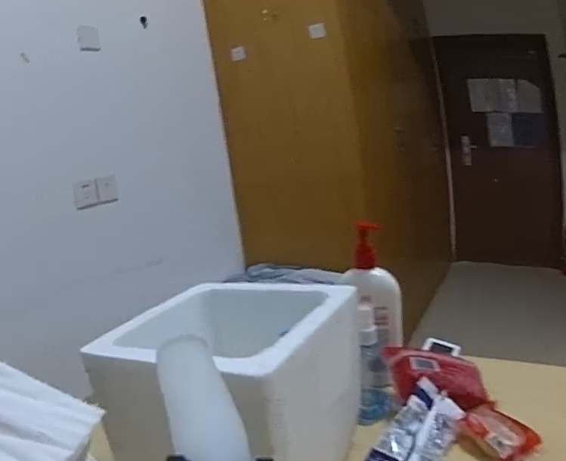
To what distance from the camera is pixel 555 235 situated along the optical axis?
11.860 feet

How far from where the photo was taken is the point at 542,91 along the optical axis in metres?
3.463

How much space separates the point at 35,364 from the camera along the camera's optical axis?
44.16 inches

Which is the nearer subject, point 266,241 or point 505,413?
point 505,413

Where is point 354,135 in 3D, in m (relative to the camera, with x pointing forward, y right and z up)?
(1.757, 0.278, 0.375)

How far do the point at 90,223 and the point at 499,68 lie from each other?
3669 mm

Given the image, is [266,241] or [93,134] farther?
[266,241]

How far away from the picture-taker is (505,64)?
357.2 centimetres

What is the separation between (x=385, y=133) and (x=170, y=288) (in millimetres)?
1214

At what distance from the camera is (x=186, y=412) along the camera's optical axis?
13.3 cm

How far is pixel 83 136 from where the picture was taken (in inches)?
52.93

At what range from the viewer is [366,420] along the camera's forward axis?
1.527 ft

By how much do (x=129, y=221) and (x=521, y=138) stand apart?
346.6cm

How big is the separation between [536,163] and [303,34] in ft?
9.191

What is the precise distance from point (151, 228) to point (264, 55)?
0.871 m

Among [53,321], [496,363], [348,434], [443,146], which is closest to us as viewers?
[348,434]

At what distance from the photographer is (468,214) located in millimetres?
3982

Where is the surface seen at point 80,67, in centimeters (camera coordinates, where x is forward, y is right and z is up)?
(133.7, -61.5, 56.0)

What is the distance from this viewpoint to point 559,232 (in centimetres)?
359.0

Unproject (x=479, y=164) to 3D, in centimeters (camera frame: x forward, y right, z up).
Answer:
(386.0, 173.8, 66.3)

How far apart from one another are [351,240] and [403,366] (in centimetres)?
139.1

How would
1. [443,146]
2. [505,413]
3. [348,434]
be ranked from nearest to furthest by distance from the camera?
1. [348,434]
2. [505,413]
3. [443,146]

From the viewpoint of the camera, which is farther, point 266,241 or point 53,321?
point 266,241
